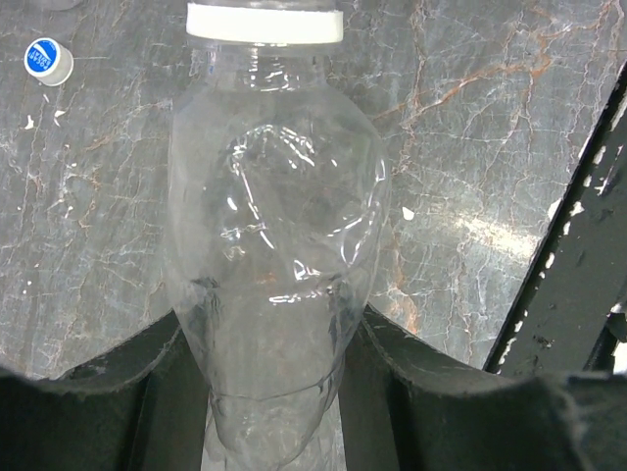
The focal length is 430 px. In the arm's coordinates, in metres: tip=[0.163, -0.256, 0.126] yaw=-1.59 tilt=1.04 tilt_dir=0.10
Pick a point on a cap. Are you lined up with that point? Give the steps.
Cap: at (48, 58)
Where the gripper would land if lowered straight down: (317, 293)
Gap right in the picture ≈ -0.184 m
Gap up in the picture ≈ 0.166 m
Picture right, in the arm's axes = (cos(yaw), sin(yaw)) = (cos(-1.59), sin(-1.59)) = (-0.019, -1.000)
Picture up, in the arm's axes = (-sin(yaw), cos(yaw)) = (1.000, -0.019)
Move = gap right · picture right + gap up · picture up = -0.184 · (-0.019, -1.000) + 0.166 · (1.000, -0.019) = (0.169, 0.181) m
New position = tip + move = (0.163, -0.256) + (0.169, 0.181) = (0.332, -0.075) m
Distance to move = √(0.169² + 0.181²) = 0.248 m
Lined up (within 0.02 m)? 0.248 ≥ 0.02, so no
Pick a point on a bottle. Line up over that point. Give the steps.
Bottle: at (308, 235)
Where the gripper would land if lowered straight down: (317, 293)
Gap right in the picture ≈ 0.022 m (measured parallel to the ground, though from here the point appears left of the landing spot)
Gap up in the picture ≈ 0.008 m
Picture right, in the arm's axes = (cos(yaw), sin(yaw)) = (cos(-1.59), sin(-1.59)) = (-0.019, -1.000)
Picture up, in the arm's axes = (-sin(yaw), cos(yaw)) = (1.000, -0.019)
Move = gap right · picture right + gap up · picture up = 0.022 · (-0.019, -1.000) + 0.008 · (1.000, -0.019) = (0.008, -0.022) m
New position = tip + move = (0.163, -0.256) + (0.008, -0.022) = (0.171, -0.278) m
Distance to move = √(0.008² + (-0.022)²) = 0.023 m
Already lined up (within 0.02 m)? 0.023 ≥ 0.02, so no
